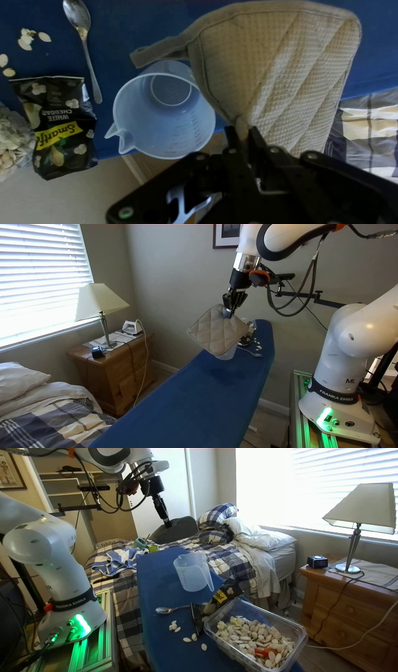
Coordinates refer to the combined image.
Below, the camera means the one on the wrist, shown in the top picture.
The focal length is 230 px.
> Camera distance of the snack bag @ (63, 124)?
That's 394 mm.
